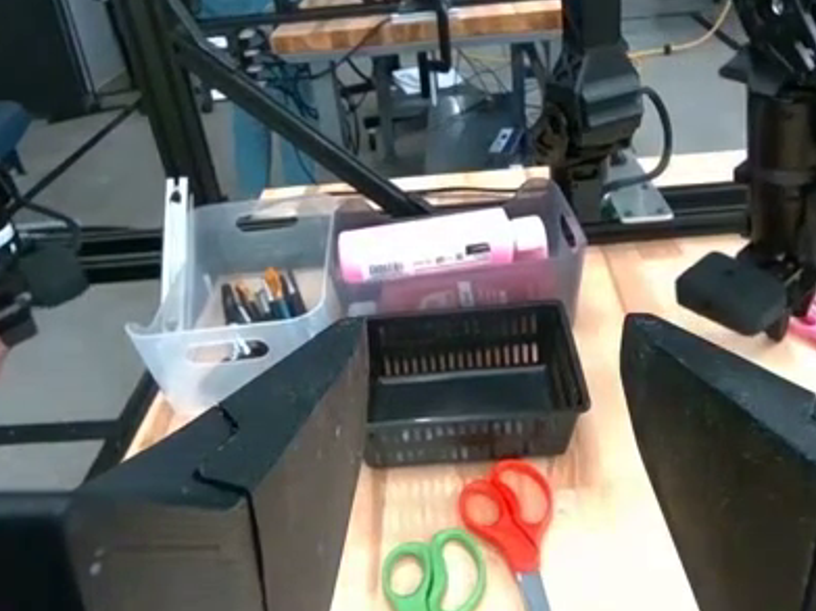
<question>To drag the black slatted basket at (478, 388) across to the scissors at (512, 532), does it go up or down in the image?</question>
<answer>Down.</answer>
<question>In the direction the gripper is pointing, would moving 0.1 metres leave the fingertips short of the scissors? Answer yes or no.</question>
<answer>Yes.</answer>
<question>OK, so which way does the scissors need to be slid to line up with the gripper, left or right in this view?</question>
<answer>Left.</answer>
